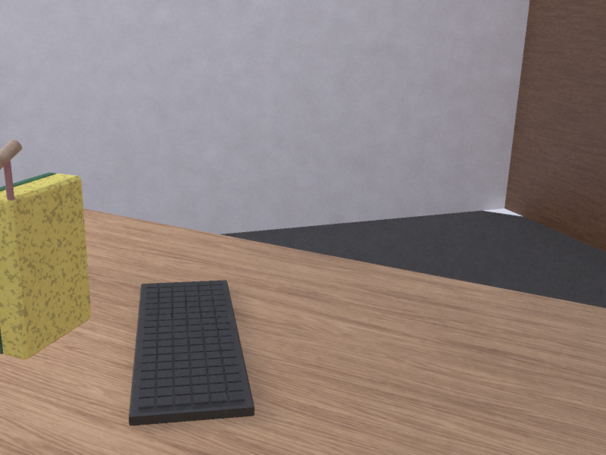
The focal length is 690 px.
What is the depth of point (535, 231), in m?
4.345
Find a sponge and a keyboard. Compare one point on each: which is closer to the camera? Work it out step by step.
Sponge: at (42, 263), depth ≈ 39.9 cm
Keyboard: at (188, 356), depth ≈ 82.7 cm
Depths: 39.9 < 82.7
Closer: sponge
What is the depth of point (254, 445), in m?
0.685
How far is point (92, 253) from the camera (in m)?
1.196
